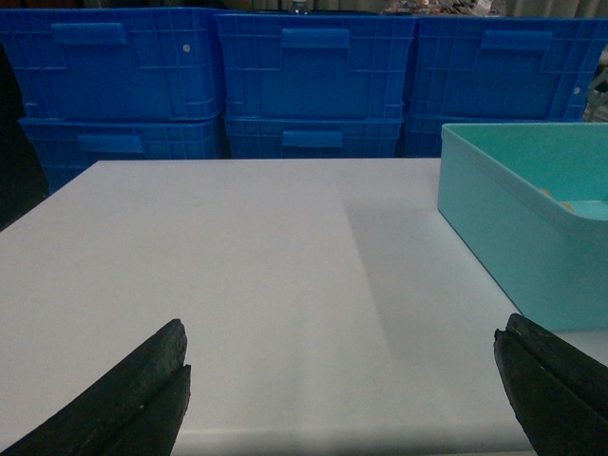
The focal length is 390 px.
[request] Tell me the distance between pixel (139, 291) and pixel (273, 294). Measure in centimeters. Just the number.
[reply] 12
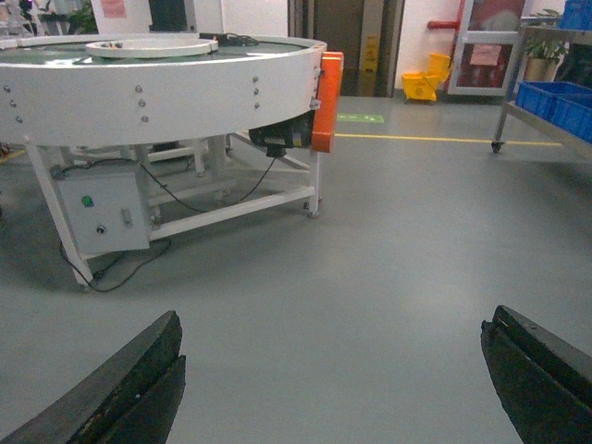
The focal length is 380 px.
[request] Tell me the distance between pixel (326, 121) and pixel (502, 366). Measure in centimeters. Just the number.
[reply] 164
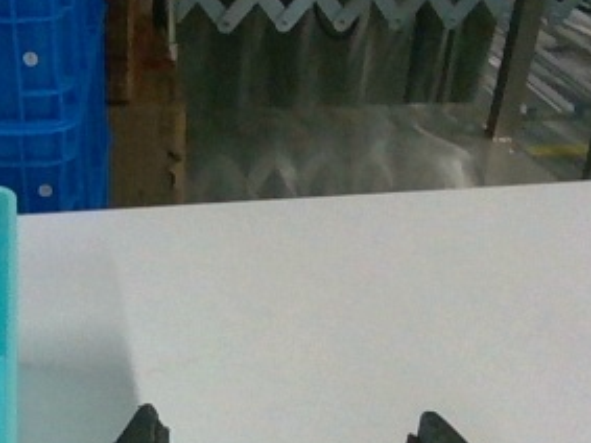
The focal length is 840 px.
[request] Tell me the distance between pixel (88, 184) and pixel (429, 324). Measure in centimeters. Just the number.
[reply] 38
